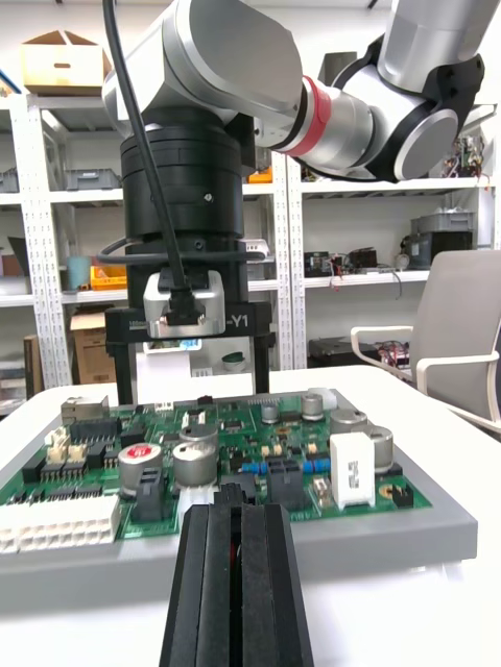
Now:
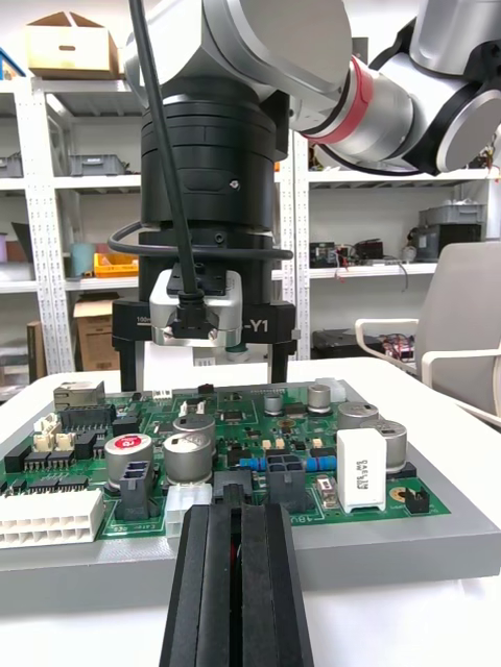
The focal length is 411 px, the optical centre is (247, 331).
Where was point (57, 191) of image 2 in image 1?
[53, 205]
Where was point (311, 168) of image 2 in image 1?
[304, 179]
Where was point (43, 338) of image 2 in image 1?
[40, 351]
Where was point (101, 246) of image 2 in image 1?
[95, 259]
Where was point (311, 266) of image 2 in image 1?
[306, 275]
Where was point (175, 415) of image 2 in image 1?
[178, 425]
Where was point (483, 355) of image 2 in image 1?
[476, 361]
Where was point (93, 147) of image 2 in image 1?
[88, 161]
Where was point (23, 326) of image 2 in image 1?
[20, 340]
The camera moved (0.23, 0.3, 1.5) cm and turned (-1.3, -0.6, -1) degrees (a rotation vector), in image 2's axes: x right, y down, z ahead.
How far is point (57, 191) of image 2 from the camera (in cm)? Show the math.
Same point in image 1: (53, 205)
Lens distortion: small
With the camera's turn undone = (53, 205) rotated by (1.3, 0.6, 1) degrees = (59, 192)
Shift in x = 59 - 57 = 2 px, too small to triangulate
Estimated depth ~ 224.7 cm
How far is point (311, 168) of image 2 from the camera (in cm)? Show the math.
Same point in image 1: (304, 179)
Lens distortion: small
With the camera's turn undone = (304, 179) rotated by (1.3, 0.6, 1) degrees = (312, 169)
Shift in x = 312 - 311 = 1 px, too small to triangulate
Estimated depth ~ 237.4 cm
